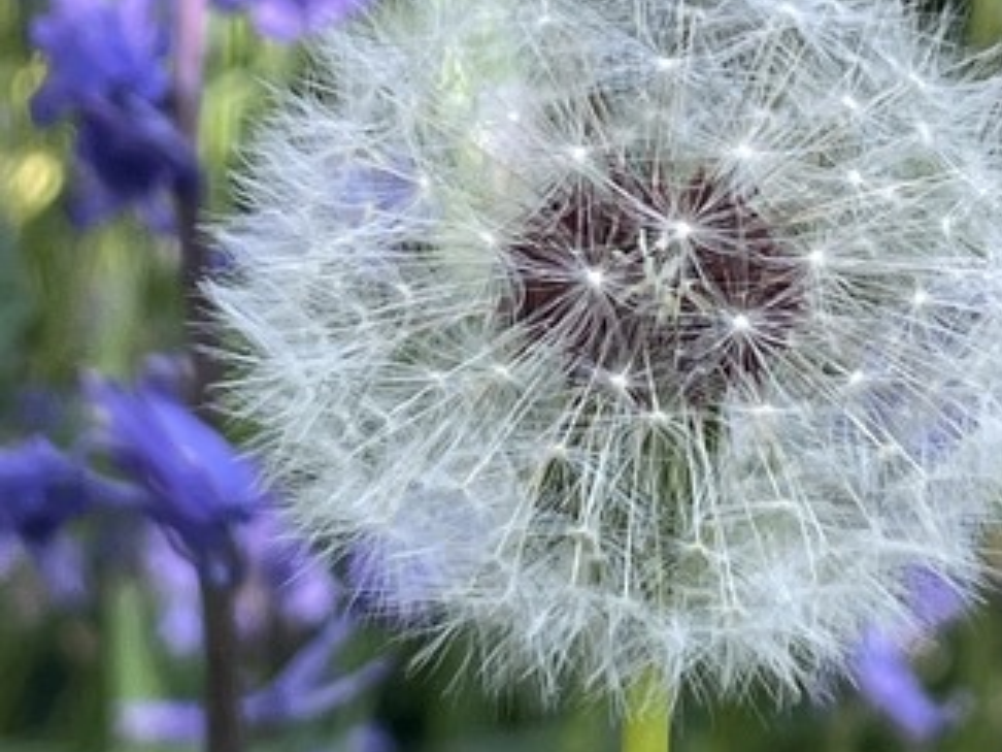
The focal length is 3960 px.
> Find the distance between the dark center of seed head and the camera.
~0.21 m
> What's the camera's distance to the dandelion seed?
~0.21 m
> Before the grasp: does the dark center of seed head fit within a 0.04 m grip aperture? Answer yes or no.
yes
